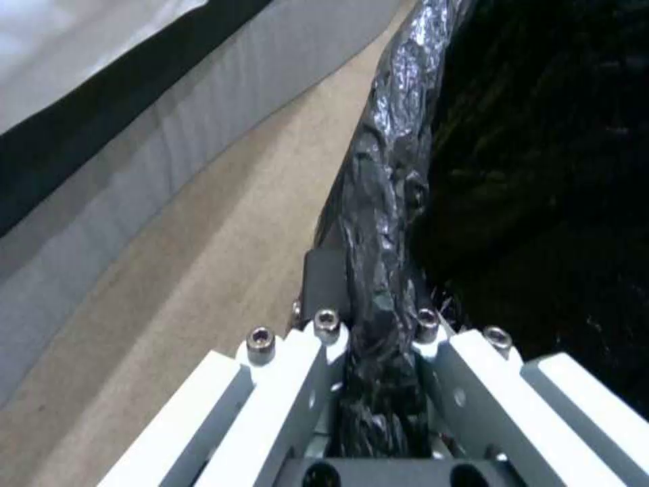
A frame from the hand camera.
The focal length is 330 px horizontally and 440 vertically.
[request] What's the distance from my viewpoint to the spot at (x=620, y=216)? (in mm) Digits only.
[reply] 195
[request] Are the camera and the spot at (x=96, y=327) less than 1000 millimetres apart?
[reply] Yes.
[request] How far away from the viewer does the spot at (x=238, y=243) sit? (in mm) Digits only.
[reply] 566
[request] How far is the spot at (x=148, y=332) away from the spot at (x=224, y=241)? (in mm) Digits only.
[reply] 158
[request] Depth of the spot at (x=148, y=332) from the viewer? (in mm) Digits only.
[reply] 475
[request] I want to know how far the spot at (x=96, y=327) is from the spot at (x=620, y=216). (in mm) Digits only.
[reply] 584
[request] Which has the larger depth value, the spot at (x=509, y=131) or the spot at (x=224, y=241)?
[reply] spot at (x=224, y=241)
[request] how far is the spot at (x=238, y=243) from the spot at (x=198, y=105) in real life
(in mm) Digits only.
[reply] 183
